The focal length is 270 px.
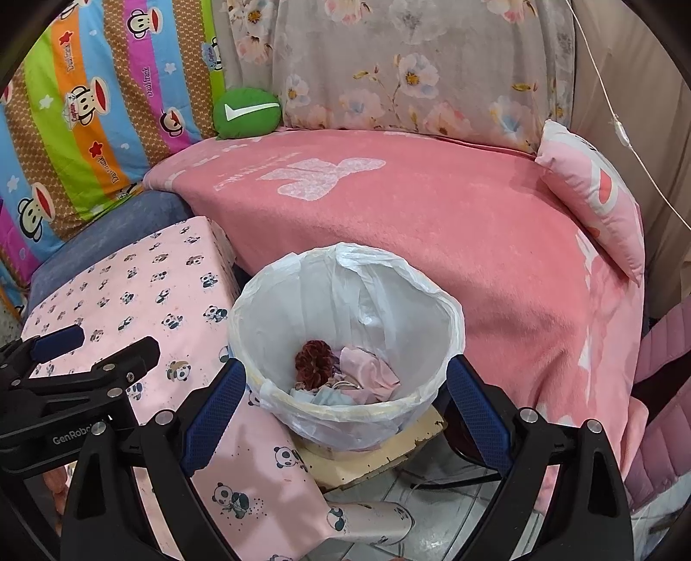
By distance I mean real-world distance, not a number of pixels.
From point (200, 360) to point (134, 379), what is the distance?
0.181 m

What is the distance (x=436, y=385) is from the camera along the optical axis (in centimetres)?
20.7

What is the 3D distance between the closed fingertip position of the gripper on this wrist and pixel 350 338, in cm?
32.4

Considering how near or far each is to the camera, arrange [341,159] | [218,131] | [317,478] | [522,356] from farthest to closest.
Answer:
[218,131] → [341,159] → [317,478] → [522,356]

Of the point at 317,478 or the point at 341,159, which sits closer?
the point at 317,478

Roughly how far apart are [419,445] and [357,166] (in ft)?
1.929

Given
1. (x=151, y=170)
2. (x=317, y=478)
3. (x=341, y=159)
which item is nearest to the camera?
(x=317, y=478)

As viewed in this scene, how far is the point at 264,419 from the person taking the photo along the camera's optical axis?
8.50 inches

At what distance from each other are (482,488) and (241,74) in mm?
2062

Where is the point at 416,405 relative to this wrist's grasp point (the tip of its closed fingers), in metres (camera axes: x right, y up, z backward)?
(0.054, -0.055, -0.065)

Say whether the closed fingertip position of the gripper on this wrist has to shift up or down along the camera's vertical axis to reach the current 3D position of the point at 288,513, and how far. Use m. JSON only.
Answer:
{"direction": "down", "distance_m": 0.139}

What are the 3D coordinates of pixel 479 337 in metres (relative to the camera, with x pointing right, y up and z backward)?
(0.175, -0.062, -0.322)

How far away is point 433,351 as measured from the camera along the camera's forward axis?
0.317m

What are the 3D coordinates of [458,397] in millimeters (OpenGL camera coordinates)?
(46, -44, -97)

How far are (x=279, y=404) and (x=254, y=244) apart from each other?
42.3 cm

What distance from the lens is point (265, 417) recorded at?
217 millimetres

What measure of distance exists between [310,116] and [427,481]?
1.528m

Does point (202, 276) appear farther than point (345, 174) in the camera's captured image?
No

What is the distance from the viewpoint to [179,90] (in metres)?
0.762

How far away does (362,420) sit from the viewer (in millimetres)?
186

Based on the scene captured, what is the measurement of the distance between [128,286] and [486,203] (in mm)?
667

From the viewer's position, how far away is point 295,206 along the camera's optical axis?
1.447 ft

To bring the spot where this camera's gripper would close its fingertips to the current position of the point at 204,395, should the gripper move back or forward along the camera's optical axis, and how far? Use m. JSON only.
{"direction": "back", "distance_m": 0.046}

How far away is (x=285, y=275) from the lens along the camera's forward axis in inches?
13.30

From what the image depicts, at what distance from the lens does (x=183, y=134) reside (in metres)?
0.912

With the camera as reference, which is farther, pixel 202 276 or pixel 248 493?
pixel 202 276

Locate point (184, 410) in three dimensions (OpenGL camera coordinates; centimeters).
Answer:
(-5.6, -4.1, -7.3)
